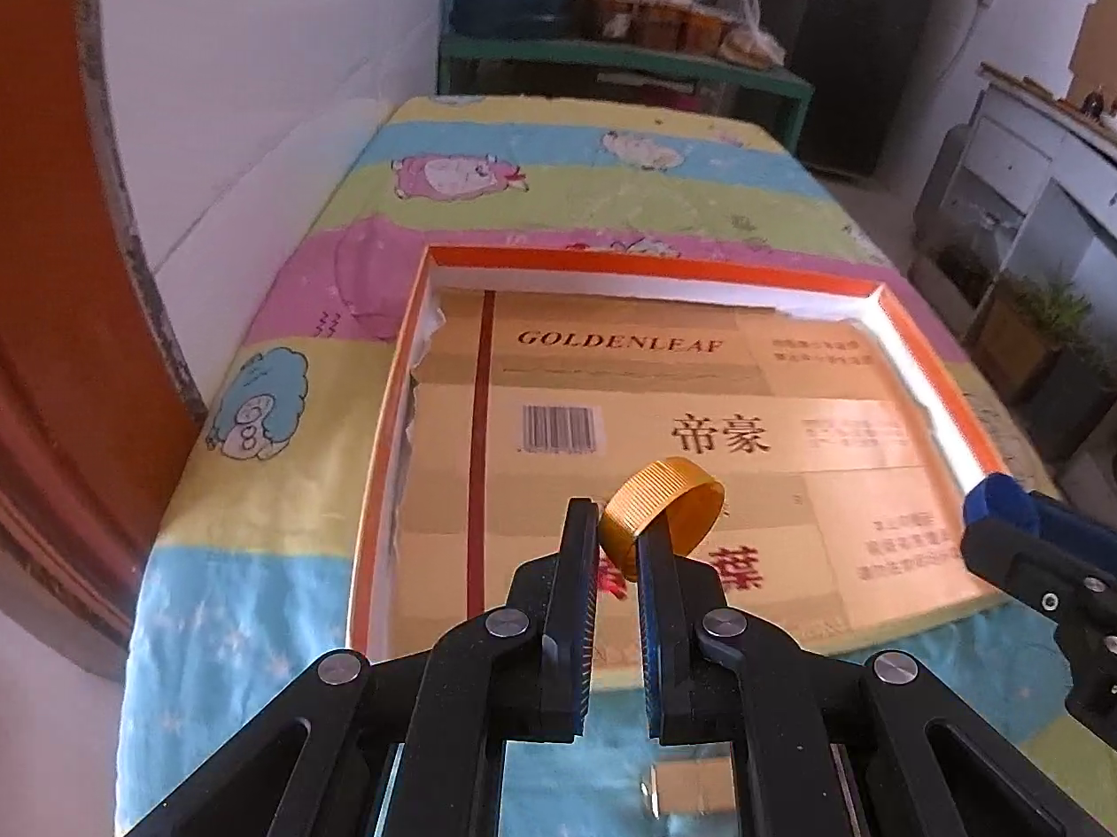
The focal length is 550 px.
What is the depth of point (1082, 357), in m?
0.97
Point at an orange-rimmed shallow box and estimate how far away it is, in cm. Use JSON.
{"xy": [631, 260], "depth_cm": 31.6}
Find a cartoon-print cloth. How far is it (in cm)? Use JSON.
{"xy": [540, 182], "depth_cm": 45.0}
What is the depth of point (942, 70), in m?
1.80
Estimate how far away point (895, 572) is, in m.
0.22
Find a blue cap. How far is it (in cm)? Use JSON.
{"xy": [999, 497], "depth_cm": 14.4}
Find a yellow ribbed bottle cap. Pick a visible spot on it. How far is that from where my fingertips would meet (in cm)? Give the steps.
Where the fingertips would meet: pixel (619, 515), depth: about 13.1 cm
Yellow ribbed bottle cap: pixel (641, 496), depth: about 11.3 cm
Ahead = object depth - fingertip depth = 11.3 - 13.1 = -1.8 cm
Right of the fingertips: about 0.5 cm
Down from the fingertips: about -0.9 cm
Straight-line distance = sqrt(ahead^2 + right^2 + down^2) = sqrt((-1.8)^2 + 0.5^2 + (-0.9)^2) = 2.1 cm
